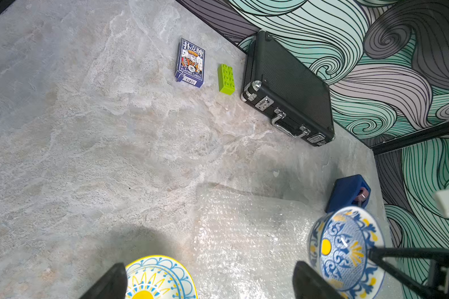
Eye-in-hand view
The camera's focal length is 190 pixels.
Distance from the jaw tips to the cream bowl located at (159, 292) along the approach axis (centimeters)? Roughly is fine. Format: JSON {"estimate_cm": 9}
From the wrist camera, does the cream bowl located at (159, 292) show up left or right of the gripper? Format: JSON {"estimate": "left"}
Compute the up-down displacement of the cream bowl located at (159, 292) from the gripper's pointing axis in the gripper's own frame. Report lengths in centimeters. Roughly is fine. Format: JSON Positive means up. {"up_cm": -18}
